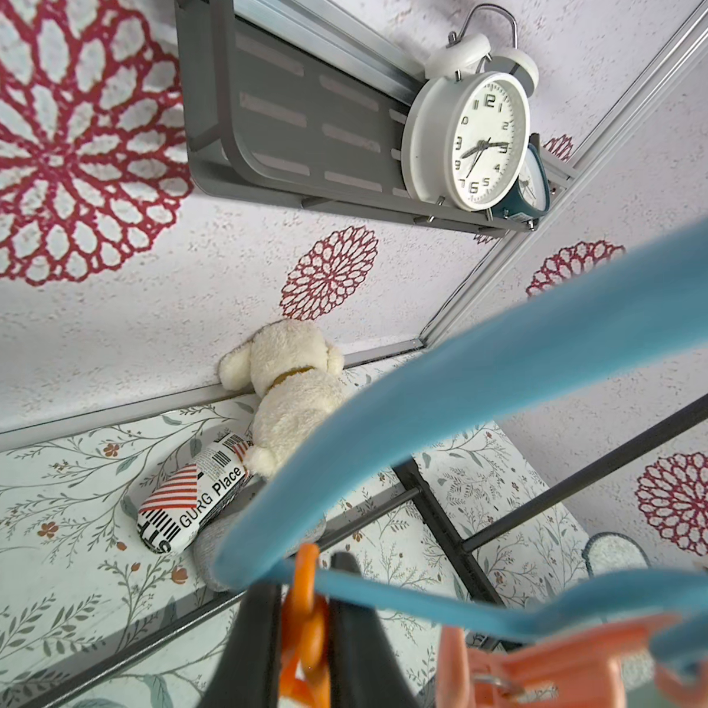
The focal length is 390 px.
Does reaching the alarm clock at x=466, y=124 mean moving the hand left or right?
=> Easy: right.
In the wrist cam, what up/down offset separates the end effector's pointing axis from the alarm clock at x=466, y=124 (centimeters)? Roughly is fine.
=> 10 centimeters up relative to the gripper axis.
How much reach is still needed along the approach axis to get level with the alarm clock at x=466, y=124 (centimeters)? Roughly is fine.
=> Approx. 33 centimeters.
